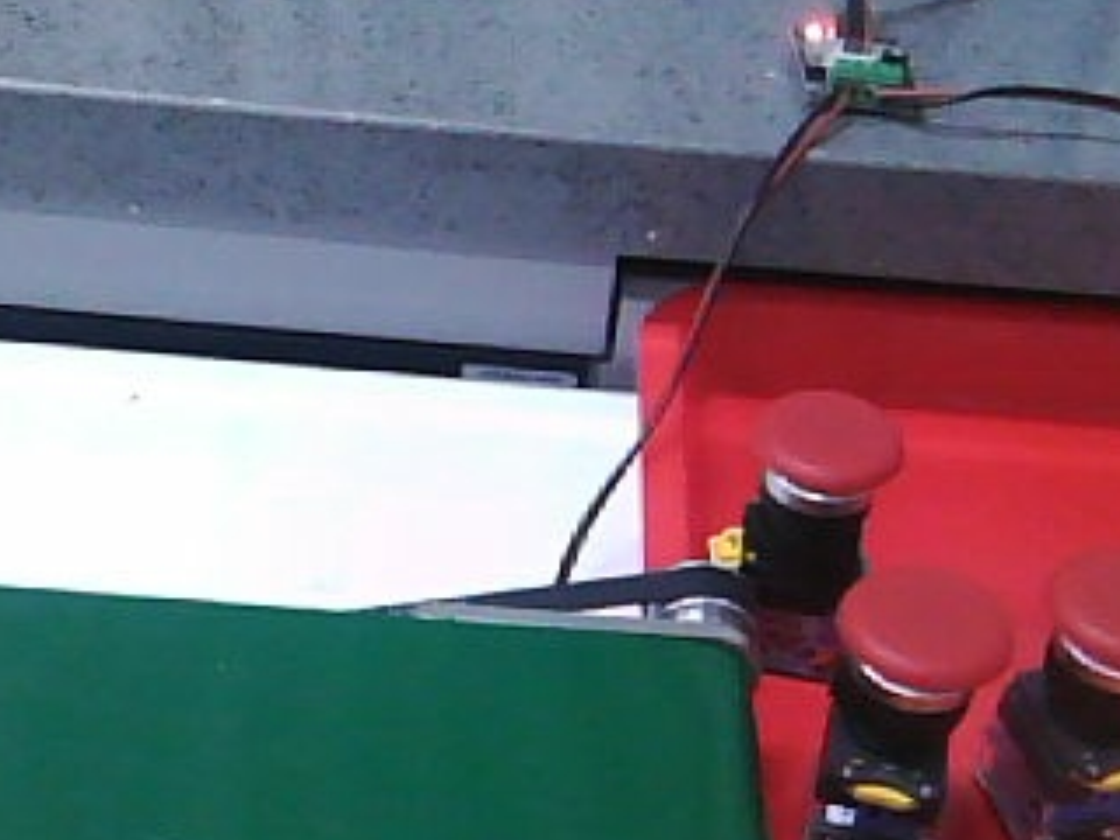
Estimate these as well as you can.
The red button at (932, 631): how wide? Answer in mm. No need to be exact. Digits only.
37
